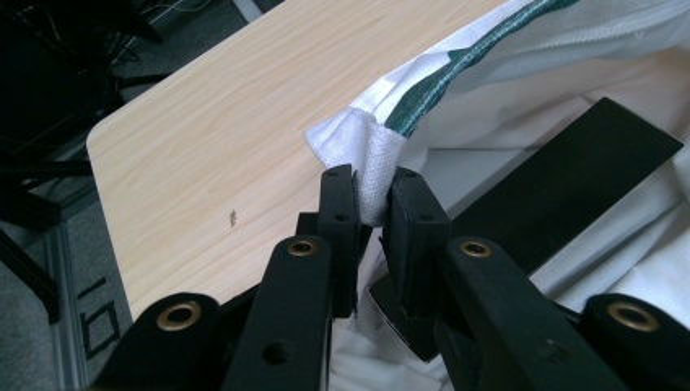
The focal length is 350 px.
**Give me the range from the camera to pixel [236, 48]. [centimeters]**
41

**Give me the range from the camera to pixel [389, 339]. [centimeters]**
23

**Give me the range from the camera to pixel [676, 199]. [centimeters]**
22

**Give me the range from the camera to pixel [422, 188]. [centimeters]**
10

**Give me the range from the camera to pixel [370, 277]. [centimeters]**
22

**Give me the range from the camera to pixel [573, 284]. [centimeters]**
21

